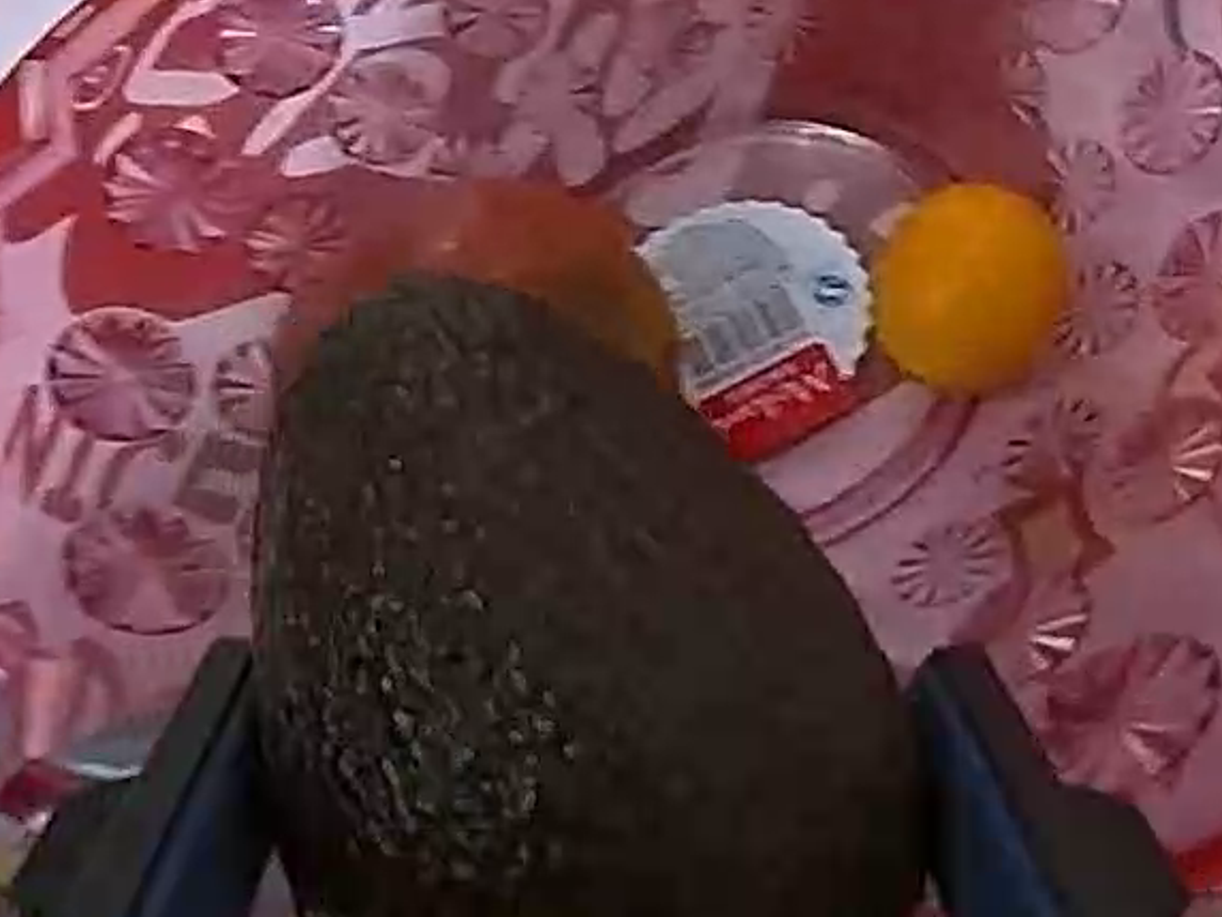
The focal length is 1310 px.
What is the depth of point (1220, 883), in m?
0.111
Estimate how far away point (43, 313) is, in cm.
23.0
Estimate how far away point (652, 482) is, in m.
0.106
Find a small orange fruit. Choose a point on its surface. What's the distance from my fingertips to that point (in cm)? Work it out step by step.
Where the fingertips would meet: at (607, 686), depth ~ 12.9 cm
Small orange fruit: at (977, 257), depth ~ 20.0 cm
Forward = object depth - fingertip depth = 20.0 - 12.9 = 7.1 cm
Right of the fingertips ~ 5.9 cm
Down from the fingertips ~ -4.7 cm
Total distance = sqrt(forward**2 + right**2 + down**2) = sqrt(7.1**2 + 5.9**2 + (-4.7)**2) = 10.4 cm
